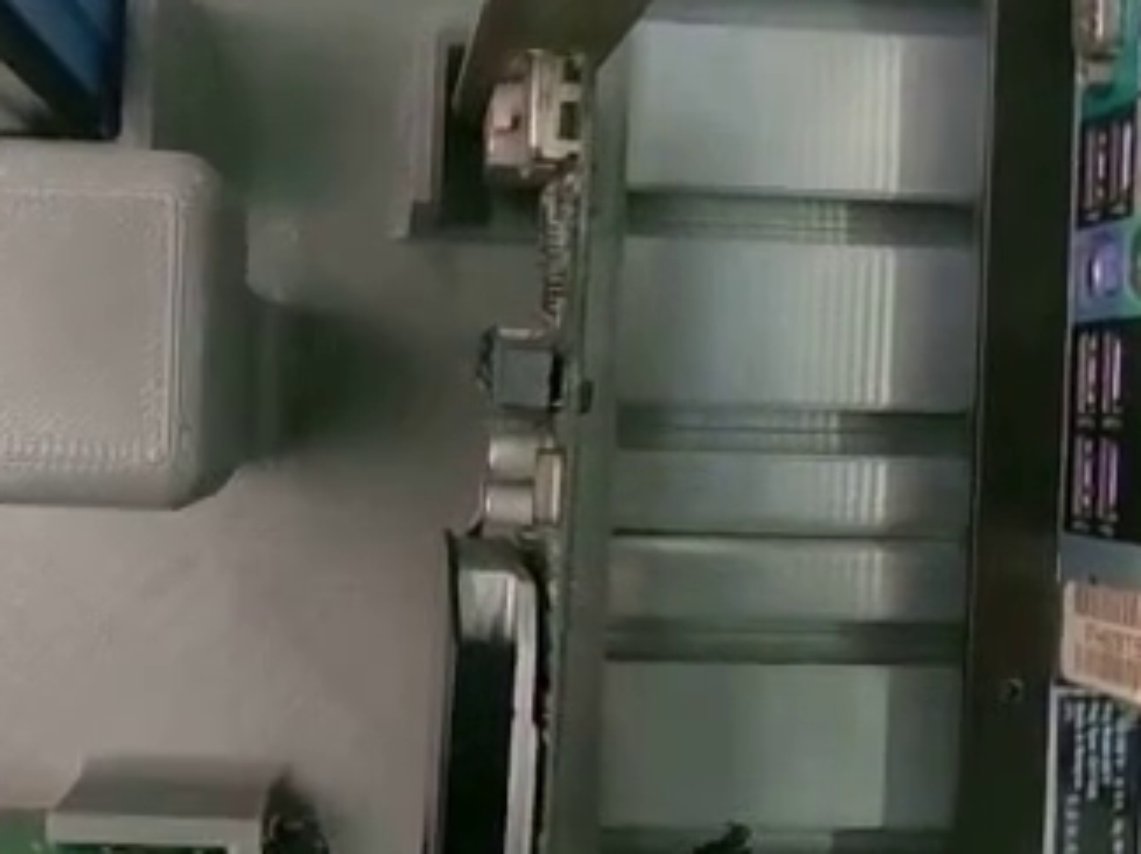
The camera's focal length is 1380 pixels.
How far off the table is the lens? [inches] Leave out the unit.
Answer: 10.0
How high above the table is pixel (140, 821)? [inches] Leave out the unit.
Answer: 1.0
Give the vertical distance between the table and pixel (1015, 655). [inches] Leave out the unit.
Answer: 0.7
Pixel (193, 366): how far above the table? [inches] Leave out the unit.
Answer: 5.6
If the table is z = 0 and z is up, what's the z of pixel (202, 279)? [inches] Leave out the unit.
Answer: 5.6
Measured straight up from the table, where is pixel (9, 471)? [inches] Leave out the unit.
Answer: 5.6
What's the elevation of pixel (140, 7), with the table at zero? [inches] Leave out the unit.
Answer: 1.6
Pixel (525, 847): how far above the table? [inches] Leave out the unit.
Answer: 3.1
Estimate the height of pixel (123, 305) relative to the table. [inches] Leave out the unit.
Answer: 5.6
